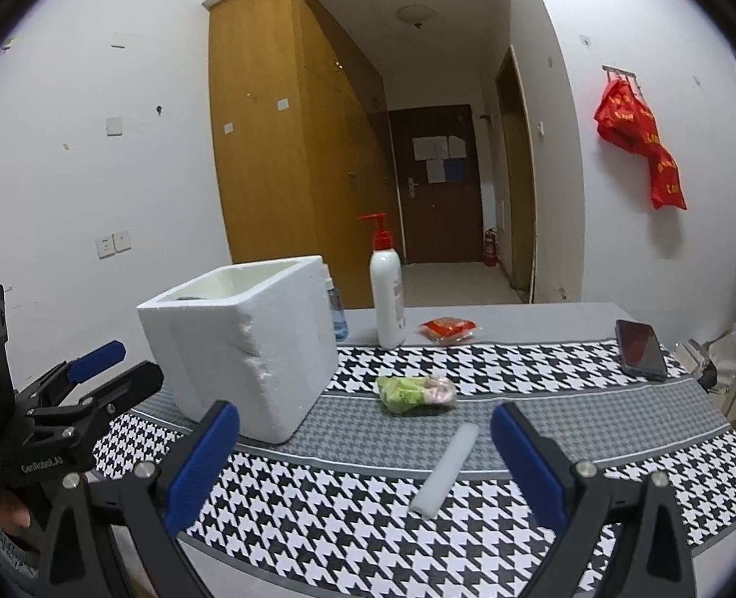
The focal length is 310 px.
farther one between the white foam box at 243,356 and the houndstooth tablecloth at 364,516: The white foam box.
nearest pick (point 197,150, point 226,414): Point 226,414.
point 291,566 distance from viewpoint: 0.16 m.
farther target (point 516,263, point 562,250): Point 516,263.
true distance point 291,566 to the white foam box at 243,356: 0.18 m.
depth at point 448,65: 2.92 m.
